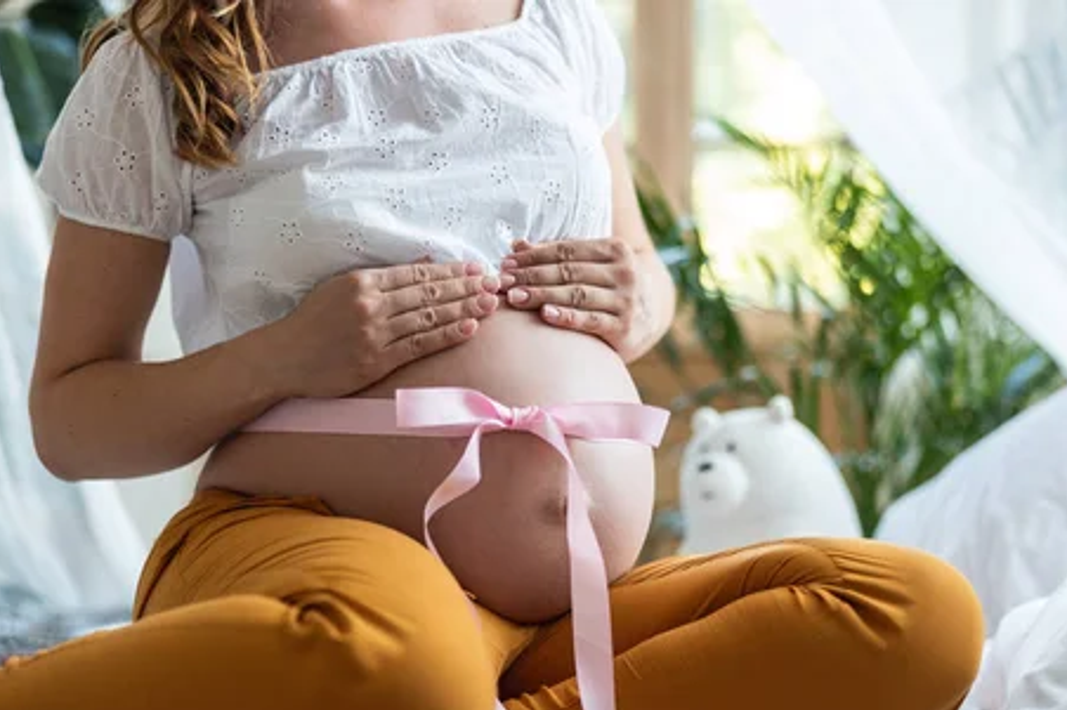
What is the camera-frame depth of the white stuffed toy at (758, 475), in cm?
210.0
